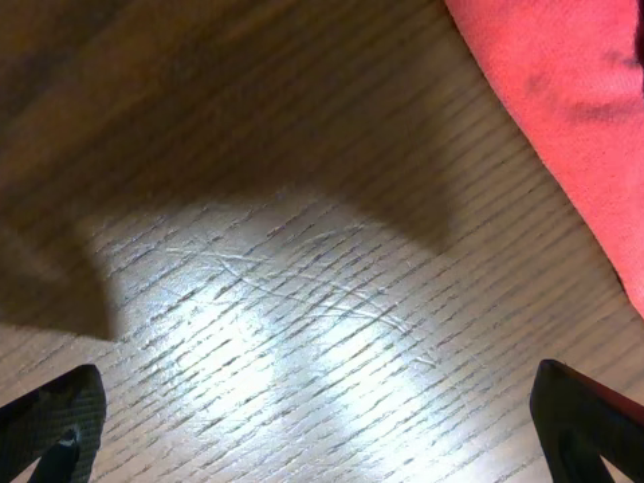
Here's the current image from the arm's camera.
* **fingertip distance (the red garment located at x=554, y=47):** 3.8 inches
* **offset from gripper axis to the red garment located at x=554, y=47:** 2.1 inches to the right and 2.8 inches up
